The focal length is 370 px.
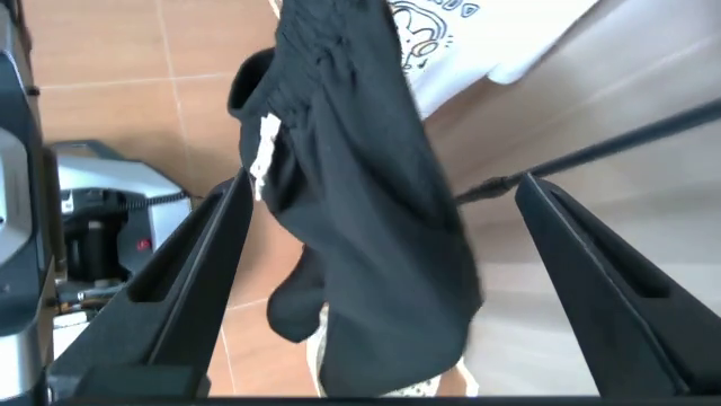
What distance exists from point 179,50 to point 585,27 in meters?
1.20

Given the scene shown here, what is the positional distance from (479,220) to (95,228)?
3.512 ft

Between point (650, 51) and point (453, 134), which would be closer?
point (650, 51)

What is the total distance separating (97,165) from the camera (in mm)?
936

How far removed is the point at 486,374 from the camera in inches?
48.09

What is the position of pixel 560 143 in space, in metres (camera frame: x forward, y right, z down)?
(0.802, 0.450, -0.127)

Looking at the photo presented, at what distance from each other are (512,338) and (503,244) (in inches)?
11.33

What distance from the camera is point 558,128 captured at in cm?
80.2

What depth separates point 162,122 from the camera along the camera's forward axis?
119.4 centimetres

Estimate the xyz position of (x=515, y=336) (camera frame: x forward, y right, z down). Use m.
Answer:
(1.070, 0.467, 0.397)

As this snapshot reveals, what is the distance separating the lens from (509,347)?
1096 millimetres

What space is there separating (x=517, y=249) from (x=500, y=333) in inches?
11.53

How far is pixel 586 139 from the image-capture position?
737 mm

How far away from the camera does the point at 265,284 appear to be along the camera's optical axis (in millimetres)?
1227

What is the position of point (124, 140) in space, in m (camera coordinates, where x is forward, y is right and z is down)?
(1.143, -0.728, -0.191)

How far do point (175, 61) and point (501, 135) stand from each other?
3.552ft

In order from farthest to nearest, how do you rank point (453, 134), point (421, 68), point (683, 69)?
point (453, 134)
point (421, 68)
point (683, 69)

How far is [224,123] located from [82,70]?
441 millimetres

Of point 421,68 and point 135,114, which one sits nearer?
point 421,68

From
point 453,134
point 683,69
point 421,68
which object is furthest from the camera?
point 453,134

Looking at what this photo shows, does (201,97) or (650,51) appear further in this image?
(201,97)

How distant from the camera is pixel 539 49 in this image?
71.2 centimetres

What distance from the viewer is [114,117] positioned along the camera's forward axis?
1144 mm
